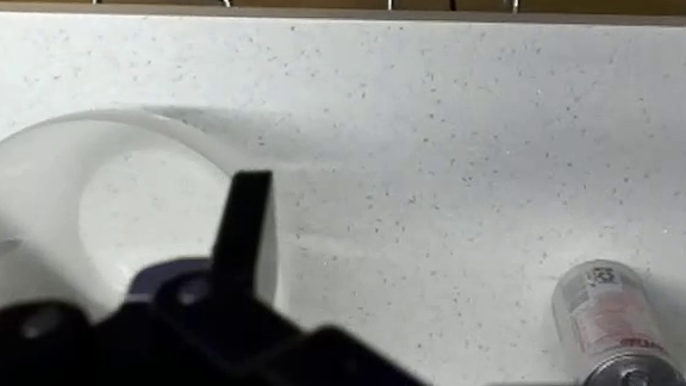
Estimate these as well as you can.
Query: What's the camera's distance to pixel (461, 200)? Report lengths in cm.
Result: 53.8 cm
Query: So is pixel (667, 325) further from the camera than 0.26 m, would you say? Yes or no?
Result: yes
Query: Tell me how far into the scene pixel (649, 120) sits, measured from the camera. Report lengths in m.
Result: 0.511 m
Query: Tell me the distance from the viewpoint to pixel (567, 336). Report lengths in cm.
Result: 50.2 cm
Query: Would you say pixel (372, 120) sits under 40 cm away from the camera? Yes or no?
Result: no
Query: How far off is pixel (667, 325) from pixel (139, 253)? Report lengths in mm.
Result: 336 mm
